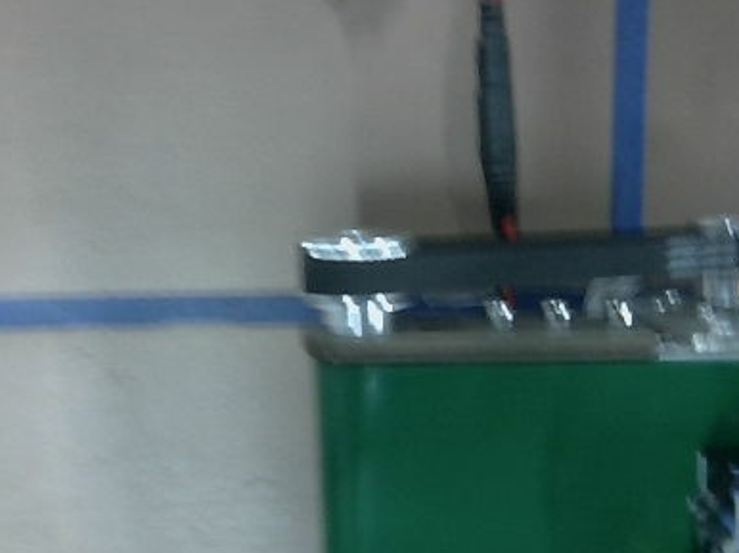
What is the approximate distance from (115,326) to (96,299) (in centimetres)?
1.2

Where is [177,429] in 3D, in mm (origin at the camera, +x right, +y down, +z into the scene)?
(-71, 57, 329)

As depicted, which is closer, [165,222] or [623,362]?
[623,362]

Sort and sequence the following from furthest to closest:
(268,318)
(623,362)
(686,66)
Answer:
(268,318) → (686,66) → (623,362)

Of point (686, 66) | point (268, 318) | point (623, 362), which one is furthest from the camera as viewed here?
point (268, 318)

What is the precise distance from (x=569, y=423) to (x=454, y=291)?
0.171 ft

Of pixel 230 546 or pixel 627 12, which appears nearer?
pixel 627 12

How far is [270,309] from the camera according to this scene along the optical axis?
0.322 metres

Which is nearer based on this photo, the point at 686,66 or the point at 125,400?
the point at 686,66

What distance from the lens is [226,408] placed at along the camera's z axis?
326mm

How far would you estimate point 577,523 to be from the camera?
257 millimetres

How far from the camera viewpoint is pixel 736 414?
0.254 metres

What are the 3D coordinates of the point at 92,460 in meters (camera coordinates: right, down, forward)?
(-0.104, 0.069, 0.334)

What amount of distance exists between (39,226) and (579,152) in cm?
19.6

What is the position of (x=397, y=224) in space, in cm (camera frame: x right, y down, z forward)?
(1.0, -1.8, 31.4)

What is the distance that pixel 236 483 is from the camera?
12.87 inches

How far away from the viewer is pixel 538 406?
0.257 m

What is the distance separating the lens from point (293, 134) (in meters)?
0.318

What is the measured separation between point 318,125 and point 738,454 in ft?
0.574

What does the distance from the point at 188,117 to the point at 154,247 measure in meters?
0.048

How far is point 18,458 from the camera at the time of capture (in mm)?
338

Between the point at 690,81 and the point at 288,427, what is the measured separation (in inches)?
7.26

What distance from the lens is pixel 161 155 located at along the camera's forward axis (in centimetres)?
32.5
